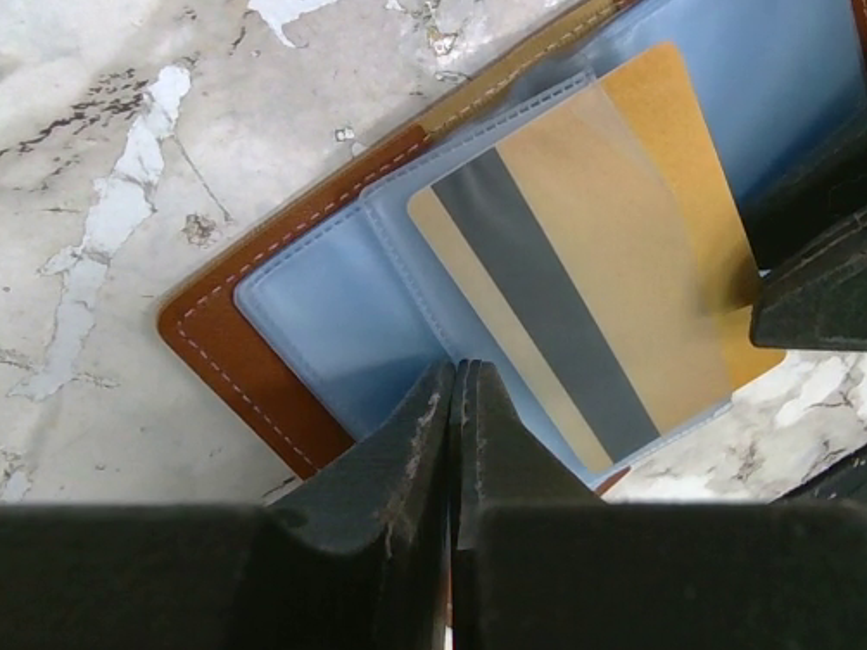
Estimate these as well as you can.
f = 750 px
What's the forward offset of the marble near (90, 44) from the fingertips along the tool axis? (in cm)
1.6 centimetres

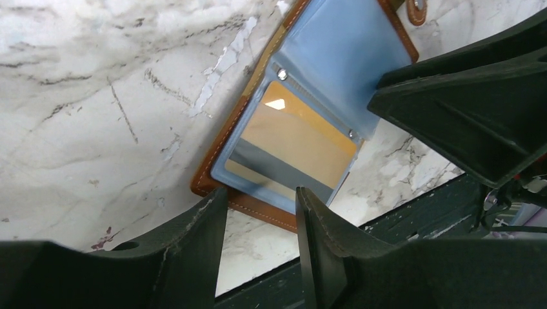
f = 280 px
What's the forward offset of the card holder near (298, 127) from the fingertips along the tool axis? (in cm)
3.7 centimetres

